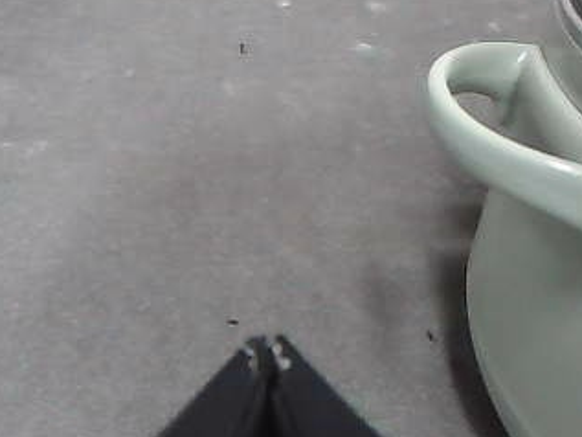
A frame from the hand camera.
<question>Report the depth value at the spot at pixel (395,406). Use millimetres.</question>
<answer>Estimated at 279 millimetres.</answer>
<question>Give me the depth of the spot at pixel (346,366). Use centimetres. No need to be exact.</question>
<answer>It's 29 centimetres away.</answer>
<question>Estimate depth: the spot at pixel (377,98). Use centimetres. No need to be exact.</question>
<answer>That's 46 centimetres.</answer>
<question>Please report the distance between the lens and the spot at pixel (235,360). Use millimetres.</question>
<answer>I'd estimate 121 millimetres.</answer>
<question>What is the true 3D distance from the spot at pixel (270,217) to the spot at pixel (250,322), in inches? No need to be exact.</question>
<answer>Close to 3 inches.</answer>
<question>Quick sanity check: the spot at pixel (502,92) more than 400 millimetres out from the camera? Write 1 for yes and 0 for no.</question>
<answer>0</answer>
